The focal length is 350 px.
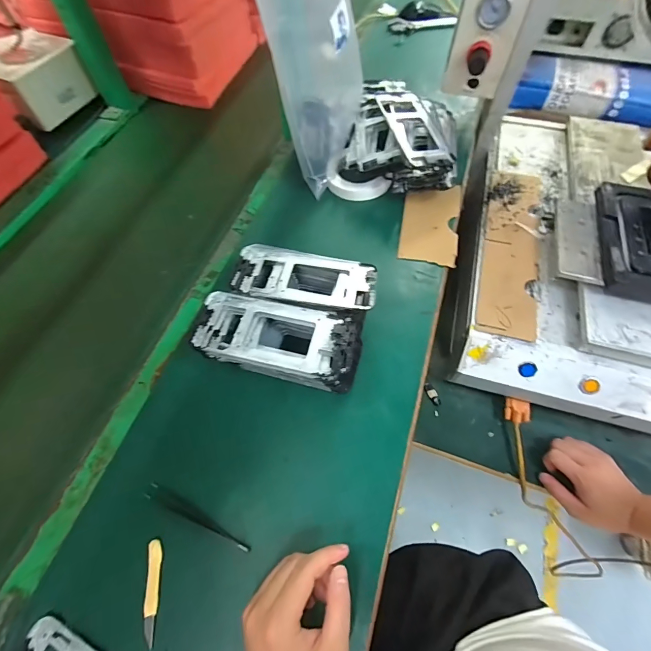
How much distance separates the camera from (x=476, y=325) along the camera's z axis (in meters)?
0.487

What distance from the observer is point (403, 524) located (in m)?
1.004

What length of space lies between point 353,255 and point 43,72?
67.2 centimetres

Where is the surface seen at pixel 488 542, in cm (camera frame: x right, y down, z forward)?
(46.1, 61.4, 99.0)

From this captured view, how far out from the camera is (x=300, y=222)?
572mm

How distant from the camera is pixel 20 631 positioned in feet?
1.040

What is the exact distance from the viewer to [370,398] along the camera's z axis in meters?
0.416

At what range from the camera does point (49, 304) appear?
52.3 centimetres

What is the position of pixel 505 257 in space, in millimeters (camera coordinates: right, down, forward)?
(274, -103, 532)

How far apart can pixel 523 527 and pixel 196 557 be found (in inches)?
39.99

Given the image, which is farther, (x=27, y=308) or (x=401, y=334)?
(x=27, y=308)

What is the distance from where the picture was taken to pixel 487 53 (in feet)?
1.788

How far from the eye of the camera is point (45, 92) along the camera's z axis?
653 mm

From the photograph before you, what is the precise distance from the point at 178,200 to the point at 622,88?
4.029 feet

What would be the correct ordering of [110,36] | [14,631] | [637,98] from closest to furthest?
[14,631]
[110,36]
[637,98]

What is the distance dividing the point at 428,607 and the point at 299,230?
0.560 meters

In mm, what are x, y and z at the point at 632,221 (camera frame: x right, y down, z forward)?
(431, -146, 490)

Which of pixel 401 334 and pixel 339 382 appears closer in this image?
pixel 339 382

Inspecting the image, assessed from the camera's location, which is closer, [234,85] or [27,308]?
[27,308]

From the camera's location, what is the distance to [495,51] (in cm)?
54.4

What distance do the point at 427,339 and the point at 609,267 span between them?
0.913 ft

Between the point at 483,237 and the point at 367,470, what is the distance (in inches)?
16.15

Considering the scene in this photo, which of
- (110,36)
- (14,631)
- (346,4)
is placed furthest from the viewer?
(110,36)
